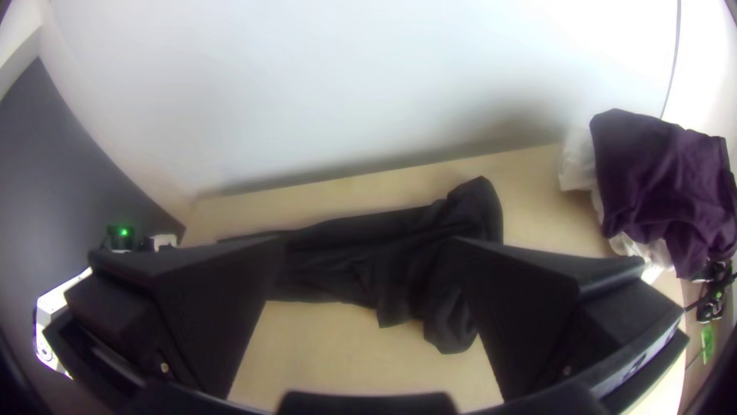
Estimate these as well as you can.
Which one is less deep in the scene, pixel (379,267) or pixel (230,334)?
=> Pixel (230,334).
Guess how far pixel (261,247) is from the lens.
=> 3.4 inches.
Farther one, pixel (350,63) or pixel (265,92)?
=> Pixel (265,92).
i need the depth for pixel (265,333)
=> 15.5 inches.
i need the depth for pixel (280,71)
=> 20.7 inches.
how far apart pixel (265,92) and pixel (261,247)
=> 22.8 inches.
